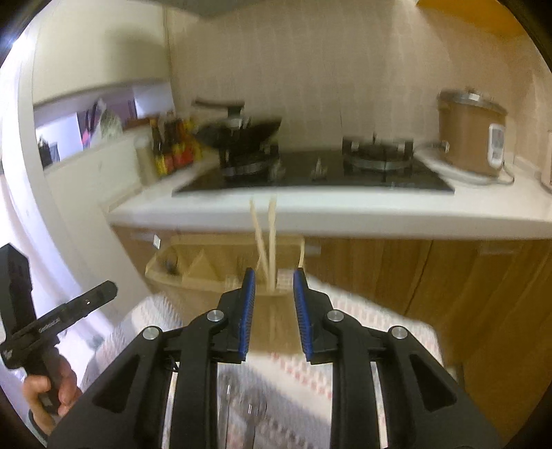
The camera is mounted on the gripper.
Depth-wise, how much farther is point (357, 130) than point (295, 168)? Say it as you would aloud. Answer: Twenty centimetres
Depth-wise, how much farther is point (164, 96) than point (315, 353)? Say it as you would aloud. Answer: Eighty-two centimetres
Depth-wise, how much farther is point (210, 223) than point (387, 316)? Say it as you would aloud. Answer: Nineteen centimetres
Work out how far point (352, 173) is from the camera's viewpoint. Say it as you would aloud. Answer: Forty-seven centimetres
